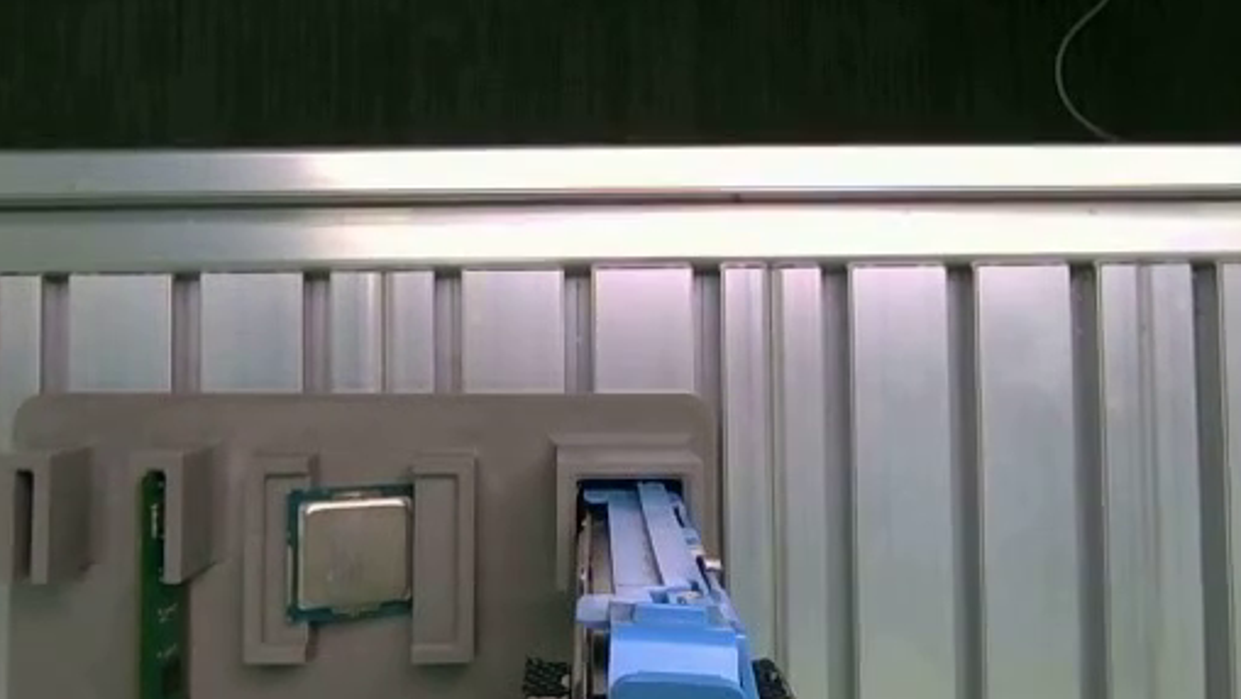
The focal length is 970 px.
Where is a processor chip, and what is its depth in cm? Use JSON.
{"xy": [350, 538], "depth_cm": 27.3}
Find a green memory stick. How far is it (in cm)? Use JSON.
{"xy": [160, 651], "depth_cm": 26.3}
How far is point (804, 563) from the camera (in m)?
0.29
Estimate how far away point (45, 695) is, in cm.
27.8
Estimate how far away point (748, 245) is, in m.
0.30
